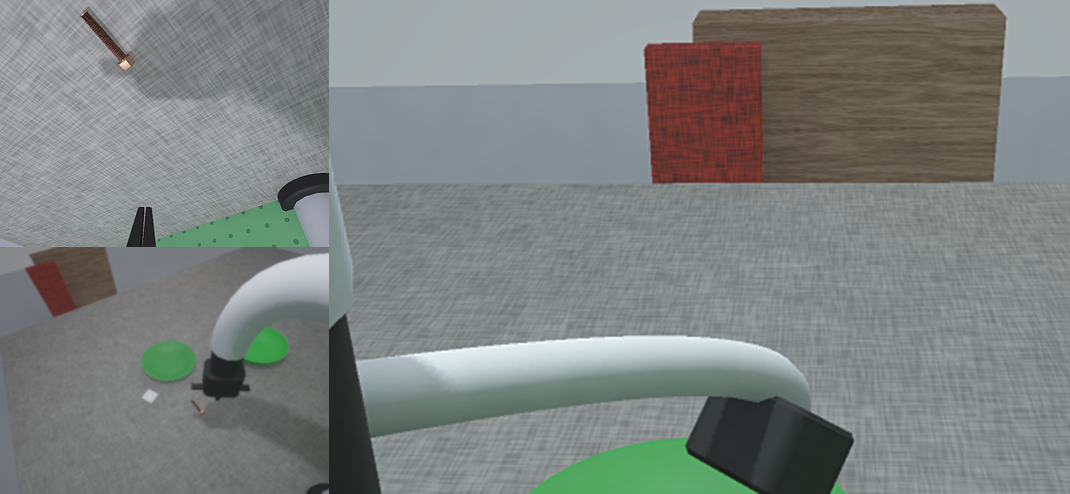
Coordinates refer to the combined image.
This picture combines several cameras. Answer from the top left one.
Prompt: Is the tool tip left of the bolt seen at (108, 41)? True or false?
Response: false

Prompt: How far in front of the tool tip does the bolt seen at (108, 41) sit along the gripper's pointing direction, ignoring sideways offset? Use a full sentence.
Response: Looking down the gripper's axis, the fingertips are behind the bolt seen at (108, 41) by 4.5 in.

